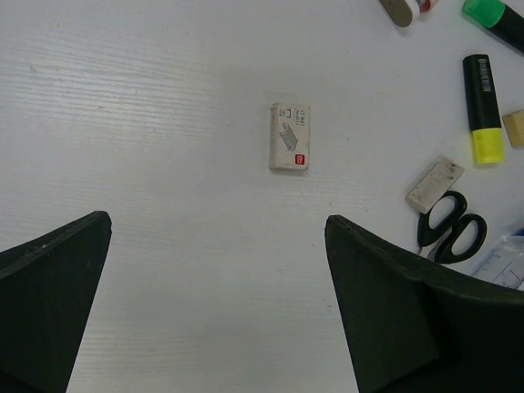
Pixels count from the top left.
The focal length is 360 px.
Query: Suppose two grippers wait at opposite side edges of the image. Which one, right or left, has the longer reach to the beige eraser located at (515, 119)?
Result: Left.
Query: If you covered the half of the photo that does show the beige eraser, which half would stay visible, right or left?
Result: Left.
